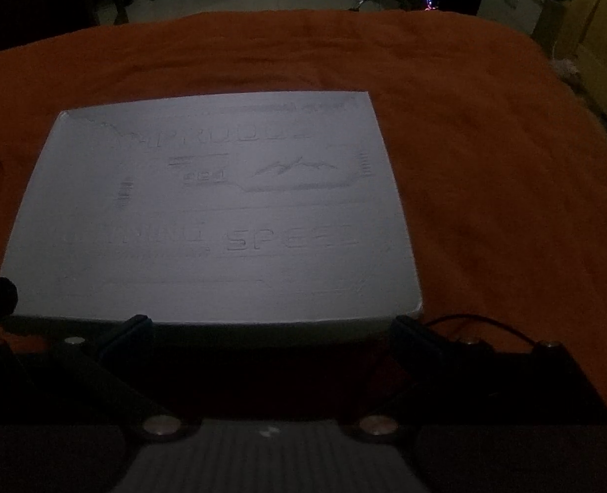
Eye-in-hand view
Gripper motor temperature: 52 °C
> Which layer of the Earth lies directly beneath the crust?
The mantle lies directly beneath the Earth's crust.
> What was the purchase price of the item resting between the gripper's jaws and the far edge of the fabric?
The price cannot be determined from the photo.
> Between the orange cloth located at 494,146 and the spot at 491,113, what's the distance in cm?
about 9.9 cm
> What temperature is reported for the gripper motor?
52 °C.
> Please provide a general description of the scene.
A pale, flat box with embossed lettering and designs rests on an orange cloth in a dimly lit room. Parts of a dark gripper are visible along the bottom of the view. The background is dark, with a few indistinct items near the top edge.
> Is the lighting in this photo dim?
Yes, it is dim.
> depth of the spot at 491,113
(in cm)
about 60.1 cm
